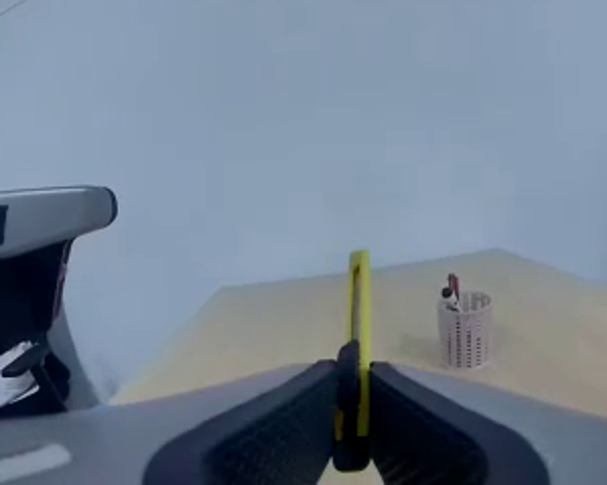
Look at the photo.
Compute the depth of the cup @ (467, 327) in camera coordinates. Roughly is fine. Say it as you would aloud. three hundred sixty-seven millimetres
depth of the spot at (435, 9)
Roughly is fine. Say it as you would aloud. eight hundred twenty-two millimetres
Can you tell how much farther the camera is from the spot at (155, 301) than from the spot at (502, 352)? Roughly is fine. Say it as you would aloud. six hundred ninety-five millimetres
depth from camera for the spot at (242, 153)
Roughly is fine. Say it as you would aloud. nine hundred seventy-five millimetres
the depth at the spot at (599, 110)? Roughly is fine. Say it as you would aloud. eight hundred twelve millimetres
